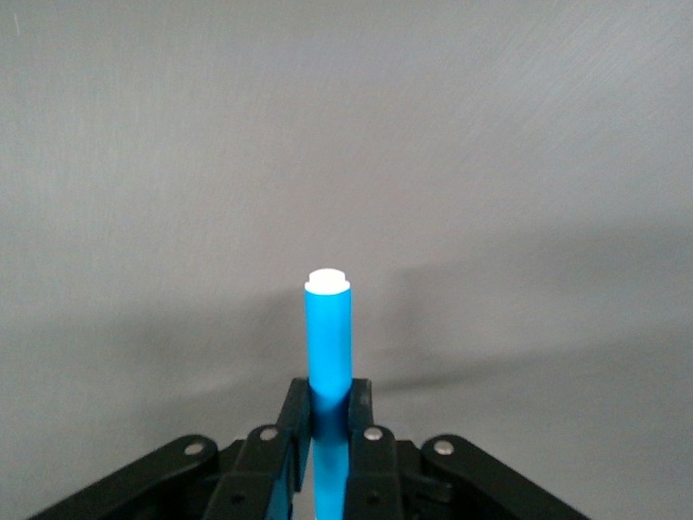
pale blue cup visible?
No
depth of the blue marker
Round it. (Use "none" if it's out of view.)
That's 14cm.
please estimate depth for point (x=619, y=325)
Round it.
Looks like 20cm.
